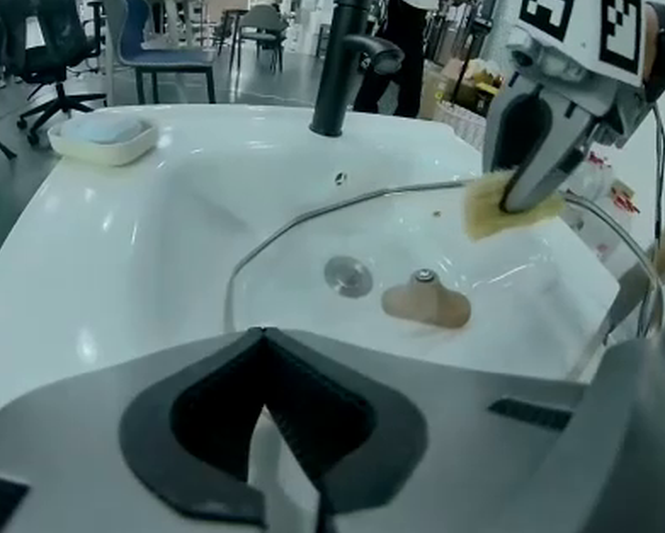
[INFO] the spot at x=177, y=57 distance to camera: 67.2 cm.
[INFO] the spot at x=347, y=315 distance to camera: 27.4 cm.
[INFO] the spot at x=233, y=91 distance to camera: 167.8 cm.
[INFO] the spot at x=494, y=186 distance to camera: 20.6 cm.
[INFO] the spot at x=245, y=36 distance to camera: 194.1 cm.
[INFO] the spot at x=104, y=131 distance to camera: 14.4 cm.
